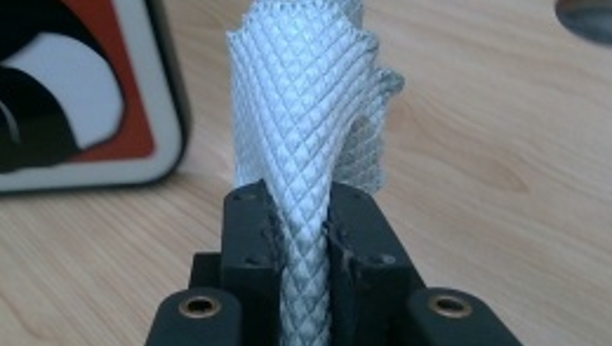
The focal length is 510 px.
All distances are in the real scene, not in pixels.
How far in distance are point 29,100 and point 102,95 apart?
0.028 meters

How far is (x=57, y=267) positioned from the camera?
0.617 ft

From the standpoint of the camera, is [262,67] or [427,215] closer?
[262,67]

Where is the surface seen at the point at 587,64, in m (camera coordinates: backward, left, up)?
(-0.219, -0.111, 0.043)

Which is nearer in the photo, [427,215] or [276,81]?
[276,81]

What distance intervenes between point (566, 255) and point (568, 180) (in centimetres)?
3.0

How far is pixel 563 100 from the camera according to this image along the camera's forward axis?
0.209 metres

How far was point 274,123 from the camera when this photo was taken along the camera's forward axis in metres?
0.099

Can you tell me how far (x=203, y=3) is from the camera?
0.901 ft

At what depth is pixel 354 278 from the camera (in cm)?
7.6

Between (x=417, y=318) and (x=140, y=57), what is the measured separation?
142 millimetres

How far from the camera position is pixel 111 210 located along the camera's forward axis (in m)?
0.201

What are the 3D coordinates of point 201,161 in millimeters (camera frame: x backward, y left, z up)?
(-211, 44, 5)

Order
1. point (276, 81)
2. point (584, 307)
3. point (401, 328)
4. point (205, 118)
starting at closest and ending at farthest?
point (401, 328), point (276, 81), point (584, 307), point (205, 118)

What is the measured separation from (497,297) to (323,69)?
10.3 cm

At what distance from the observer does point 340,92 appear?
0.344ft

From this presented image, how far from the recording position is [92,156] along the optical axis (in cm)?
19.6

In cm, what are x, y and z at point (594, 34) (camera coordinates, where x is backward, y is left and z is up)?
(-22.9, -11.9, 5.8)

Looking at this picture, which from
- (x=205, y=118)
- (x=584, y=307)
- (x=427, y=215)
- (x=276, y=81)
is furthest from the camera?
(x=205, y=118)

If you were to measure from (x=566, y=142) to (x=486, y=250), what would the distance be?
0.055m

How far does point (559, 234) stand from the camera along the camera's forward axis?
0.177 m

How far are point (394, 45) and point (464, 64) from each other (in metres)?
0.032
